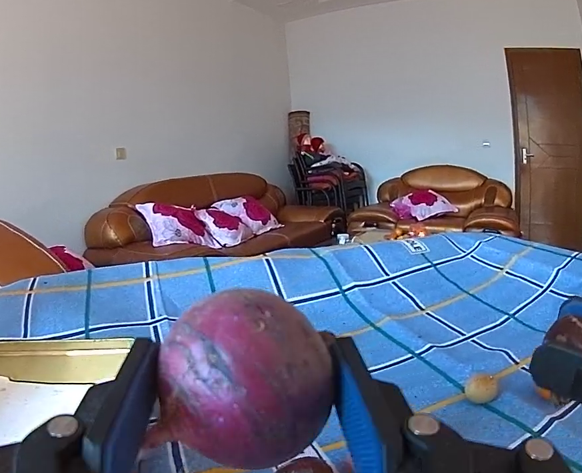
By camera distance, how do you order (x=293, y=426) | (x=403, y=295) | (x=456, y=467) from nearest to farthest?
(x=456, y=467)
(x=293, y=426)
(x=403, y=295)

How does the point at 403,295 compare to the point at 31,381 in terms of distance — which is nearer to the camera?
the point at 31,381

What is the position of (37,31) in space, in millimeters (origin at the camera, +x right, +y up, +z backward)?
(-1663, 1408, -2100)

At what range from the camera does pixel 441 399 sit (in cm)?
29.5

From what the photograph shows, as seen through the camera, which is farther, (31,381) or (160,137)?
(160,137)

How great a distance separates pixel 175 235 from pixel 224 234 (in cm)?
36.3

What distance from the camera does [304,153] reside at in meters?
4.291

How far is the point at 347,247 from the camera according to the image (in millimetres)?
583

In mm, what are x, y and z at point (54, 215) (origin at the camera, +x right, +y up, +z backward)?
(-1560, 144, -2376)

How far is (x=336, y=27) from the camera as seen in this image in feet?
14.277

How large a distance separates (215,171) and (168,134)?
647mm

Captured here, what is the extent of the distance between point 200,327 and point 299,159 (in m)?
4.276

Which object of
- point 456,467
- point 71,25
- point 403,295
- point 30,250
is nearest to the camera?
point 456,467

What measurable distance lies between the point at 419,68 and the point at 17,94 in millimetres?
3800

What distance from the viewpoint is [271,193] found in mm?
3864

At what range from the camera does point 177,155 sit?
10.845 feet

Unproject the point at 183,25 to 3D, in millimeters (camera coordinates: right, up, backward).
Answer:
(-927, 1932, -3260)

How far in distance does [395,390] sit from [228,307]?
0.047m

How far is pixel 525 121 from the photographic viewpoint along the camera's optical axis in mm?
3626

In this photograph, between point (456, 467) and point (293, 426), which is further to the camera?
point (293, 426)

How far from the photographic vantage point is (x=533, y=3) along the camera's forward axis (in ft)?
10.755

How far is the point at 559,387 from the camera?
0.383 ft

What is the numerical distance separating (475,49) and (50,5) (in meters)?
3.967
